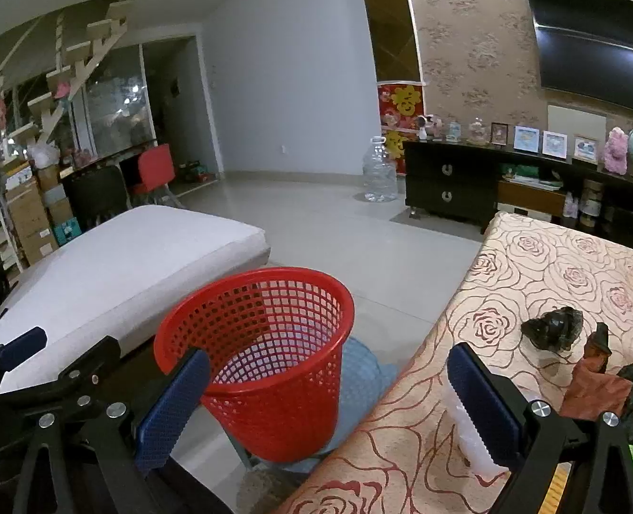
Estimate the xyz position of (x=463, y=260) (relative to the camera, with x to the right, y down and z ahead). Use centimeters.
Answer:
(63.1, 1.2, 115.4)

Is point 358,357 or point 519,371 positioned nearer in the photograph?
point 519,371

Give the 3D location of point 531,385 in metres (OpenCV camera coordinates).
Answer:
(0.214, 0.127, 0.215)

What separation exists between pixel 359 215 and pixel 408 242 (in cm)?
47.3

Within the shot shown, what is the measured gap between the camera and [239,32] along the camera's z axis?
237.4 cm

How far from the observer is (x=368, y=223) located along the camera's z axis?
162.9cm

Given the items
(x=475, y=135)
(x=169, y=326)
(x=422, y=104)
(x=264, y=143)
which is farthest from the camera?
(x=264, y=143)

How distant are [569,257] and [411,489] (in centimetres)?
47.9

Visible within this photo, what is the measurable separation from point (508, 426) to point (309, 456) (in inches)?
12.64

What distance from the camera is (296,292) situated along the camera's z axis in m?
0.375

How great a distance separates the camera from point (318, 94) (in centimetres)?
215.1

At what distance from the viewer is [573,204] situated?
3.371 ft

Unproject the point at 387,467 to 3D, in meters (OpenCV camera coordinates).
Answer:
(0.055, 0.167, 0.184)

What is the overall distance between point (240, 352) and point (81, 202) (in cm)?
227.5

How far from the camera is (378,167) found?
1.839 metres

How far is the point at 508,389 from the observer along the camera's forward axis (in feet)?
0.226

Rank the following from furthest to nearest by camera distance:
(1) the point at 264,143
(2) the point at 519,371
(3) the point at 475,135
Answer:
(1) the point at 264,143 > (3) the point at 475,135 > (2) the point at 519,371

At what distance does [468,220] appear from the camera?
147.3cm

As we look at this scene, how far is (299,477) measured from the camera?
284mm

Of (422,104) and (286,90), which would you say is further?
(286,90)

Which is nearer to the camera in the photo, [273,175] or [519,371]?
[519,371]

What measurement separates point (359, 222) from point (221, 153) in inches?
103.97

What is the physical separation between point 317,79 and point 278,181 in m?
1.113
